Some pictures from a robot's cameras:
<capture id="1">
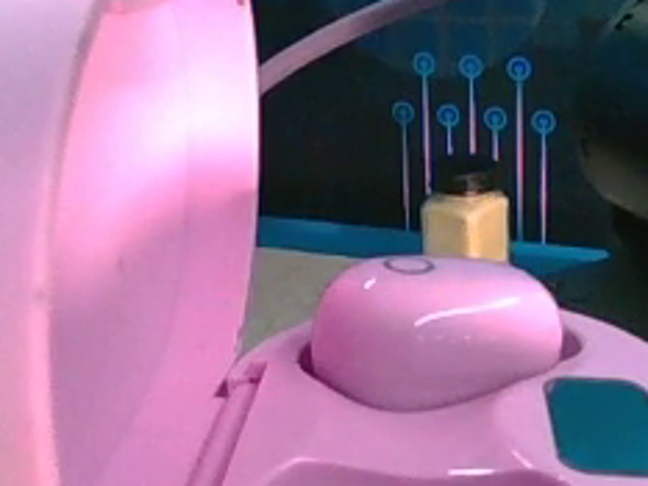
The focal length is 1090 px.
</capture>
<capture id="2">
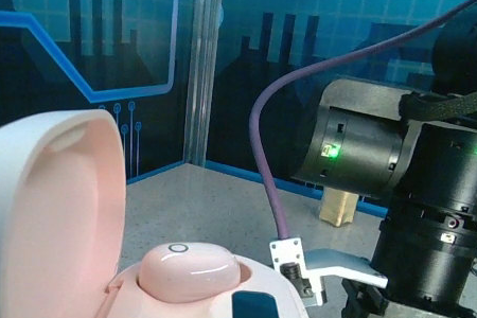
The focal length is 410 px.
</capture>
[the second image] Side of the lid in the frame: left.
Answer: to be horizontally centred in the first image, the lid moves right.
